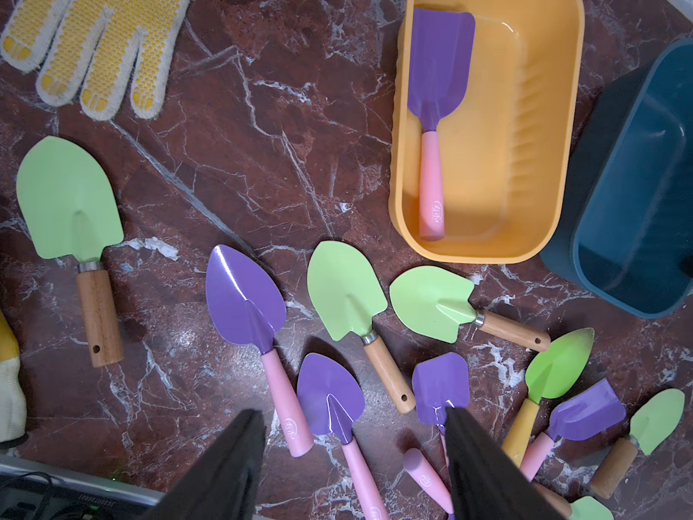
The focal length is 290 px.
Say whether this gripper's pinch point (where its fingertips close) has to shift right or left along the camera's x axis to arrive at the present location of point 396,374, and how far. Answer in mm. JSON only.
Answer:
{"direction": "right", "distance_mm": 52}

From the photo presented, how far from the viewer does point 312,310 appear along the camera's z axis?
1.043 ft

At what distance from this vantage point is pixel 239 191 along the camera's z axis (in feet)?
0.953

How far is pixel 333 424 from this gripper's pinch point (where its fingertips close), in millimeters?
268

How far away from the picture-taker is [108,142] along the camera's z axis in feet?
0.881

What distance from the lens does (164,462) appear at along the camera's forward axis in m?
0.316

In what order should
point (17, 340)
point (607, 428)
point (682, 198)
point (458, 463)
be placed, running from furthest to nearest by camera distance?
point (607, 428)
point (682, 198)
point (17, 340)
point (458, 463)

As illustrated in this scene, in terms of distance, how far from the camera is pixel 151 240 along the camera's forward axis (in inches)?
11.23

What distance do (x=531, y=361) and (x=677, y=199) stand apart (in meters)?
0.253

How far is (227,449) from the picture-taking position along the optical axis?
7.6 centimetres

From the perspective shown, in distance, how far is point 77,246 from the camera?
271 millimetres

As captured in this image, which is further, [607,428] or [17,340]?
[607,428]

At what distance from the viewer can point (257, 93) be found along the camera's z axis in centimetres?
28.1

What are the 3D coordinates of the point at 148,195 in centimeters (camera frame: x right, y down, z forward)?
(-18.7, -5.8, 27.9)

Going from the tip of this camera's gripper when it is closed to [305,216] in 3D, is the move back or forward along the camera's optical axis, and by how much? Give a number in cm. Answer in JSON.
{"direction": "forward", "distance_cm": 20.8}

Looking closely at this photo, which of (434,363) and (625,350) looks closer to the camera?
(434,363)

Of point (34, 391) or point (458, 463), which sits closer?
point (458, 463)

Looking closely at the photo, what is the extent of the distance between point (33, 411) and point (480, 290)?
479mm

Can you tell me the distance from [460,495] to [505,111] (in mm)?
347

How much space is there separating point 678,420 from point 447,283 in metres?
0.427

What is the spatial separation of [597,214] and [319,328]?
361mm

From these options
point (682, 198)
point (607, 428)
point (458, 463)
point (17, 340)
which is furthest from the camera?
point (607, 428)

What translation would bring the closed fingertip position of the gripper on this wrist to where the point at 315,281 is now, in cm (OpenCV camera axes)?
(-3.4, -2.9, 20.9)

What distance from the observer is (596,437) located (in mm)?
403

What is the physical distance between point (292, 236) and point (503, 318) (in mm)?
252

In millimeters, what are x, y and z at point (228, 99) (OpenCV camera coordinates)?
(-111, -143, 278)

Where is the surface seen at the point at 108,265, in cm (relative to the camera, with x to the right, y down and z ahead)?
(-22.7, 0.5, 28.3)
